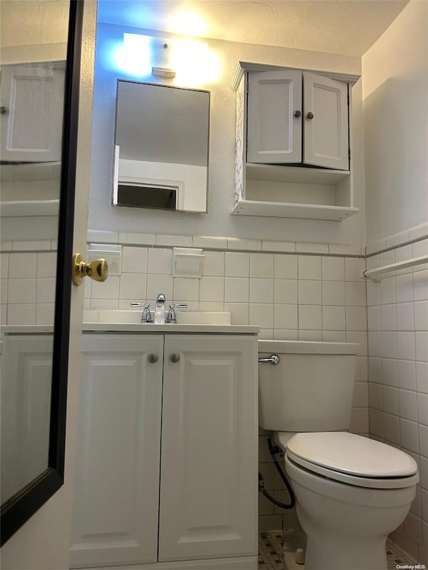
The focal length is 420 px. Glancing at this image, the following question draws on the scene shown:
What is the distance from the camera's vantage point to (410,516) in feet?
5.34

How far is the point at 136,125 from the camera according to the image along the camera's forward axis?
6.29ft

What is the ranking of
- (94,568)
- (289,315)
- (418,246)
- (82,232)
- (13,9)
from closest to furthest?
(13,9)
(82,232)
(94,568)
(418,246)
(289,315)

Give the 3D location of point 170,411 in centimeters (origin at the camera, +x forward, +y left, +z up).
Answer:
(137, 14, -42)

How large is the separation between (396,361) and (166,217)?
3.92 ft

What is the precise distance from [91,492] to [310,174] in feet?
5.20

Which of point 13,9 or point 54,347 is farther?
point 54,347

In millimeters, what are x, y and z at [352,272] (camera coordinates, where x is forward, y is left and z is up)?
(2033, -680, 59)

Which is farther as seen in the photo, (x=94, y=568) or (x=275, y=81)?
(x=275, y=81)

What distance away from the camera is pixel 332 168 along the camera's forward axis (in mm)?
1911

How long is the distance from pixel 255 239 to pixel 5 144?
1.56 m

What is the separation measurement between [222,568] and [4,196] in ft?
4.51

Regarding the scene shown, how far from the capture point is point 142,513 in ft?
4.31

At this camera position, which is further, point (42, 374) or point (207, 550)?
point (207, 550)

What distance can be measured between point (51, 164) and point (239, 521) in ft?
4.15

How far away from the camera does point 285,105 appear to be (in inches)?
73.8

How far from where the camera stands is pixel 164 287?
187 cm

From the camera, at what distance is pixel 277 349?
164 centimetres

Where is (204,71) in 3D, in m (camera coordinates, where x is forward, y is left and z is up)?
(2.02, 0.05, 1.04)

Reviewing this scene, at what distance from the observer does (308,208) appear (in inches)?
74.7

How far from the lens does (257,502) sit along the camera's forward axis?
54.3 inches

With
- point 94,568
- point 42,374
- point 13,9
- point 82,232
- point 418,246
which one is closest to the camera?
point 13,9

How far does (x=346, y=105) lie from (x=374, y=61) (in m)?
0.36
